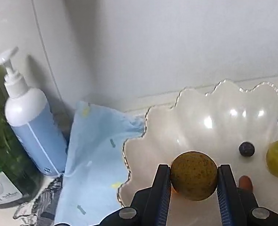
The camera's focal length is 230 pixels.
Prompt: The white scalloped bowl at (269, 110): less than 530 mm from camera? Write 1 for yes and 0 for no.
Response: 1

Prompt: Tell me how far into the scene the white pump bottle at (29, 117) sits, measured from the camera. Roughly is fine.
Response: ~246 mm

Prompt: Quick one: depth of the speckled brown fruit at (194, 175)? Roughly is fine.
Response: ~105 mm

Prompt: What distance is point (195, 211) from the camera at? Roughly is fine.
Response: ~227 mm

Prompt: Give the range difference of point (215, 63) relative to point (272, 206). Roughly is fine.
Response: ~100 mm

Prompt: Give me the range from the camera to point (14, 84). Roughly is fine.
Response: ~235 mm

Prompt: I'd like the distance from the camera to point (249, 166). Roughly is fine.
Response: ~257 mm

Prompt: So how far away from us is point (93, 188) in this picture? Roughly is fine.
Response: ~285 mm

